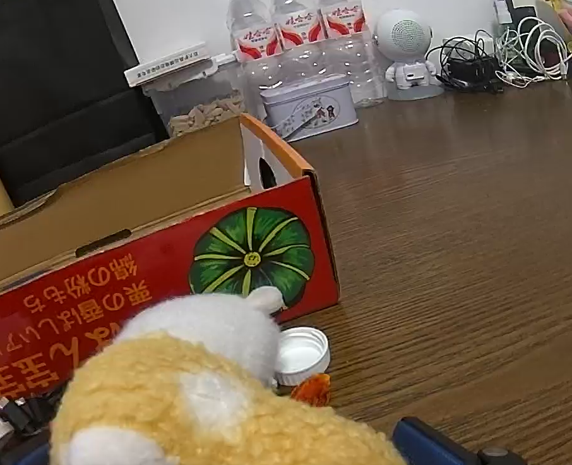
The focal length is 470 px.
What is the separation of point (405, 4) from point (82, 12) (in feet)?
1.50

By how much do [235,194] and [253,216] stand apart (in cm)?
22.8

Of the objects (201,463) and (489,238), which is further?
(489,238)

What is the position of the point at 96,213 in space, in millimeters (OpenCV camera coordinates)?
(-174, -21, 410)

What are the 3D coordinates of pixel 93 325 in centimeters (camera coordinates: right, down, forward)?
(-9.1, 4.2, 20.7)

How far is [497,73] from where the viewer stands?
607mm

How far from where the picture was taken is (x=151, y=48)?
62.6cm

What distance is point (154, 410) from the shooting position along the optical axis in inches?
3.32

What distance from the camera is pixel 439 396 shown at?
0.17 m

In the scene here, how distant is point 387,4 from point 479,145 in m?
0.36

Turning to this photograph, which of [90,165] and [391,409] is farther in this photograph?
[90,165]

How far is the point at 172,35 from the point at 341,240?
1.562 feet

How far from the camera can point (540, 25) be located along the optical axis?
1.930 ft

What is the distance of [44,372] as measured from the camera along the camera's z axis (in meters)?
0.21

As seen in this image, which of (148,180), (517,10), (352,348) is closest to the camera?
(352,348)

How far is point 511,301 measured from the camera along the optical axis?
203 mm

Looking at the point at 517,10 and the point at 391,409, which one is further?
the point at 517,10

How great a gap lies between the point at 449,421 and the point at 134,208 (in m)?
0.34

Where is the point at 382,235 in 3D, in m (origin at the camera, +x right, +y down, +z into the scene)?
(0.060, 0.001, 0.291)

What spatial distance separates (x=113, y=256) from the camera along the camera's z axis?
197 mm

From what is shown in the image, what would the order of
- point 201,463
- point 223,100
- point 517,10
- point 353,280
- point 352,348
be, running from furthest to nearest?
point 517,10, point 223,100, point 353,280, point 352,348, point 201,463

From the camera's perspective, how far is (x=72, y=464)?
7.7 centimetres

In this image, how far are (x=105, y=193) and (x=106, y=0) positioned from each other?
290 millimetres
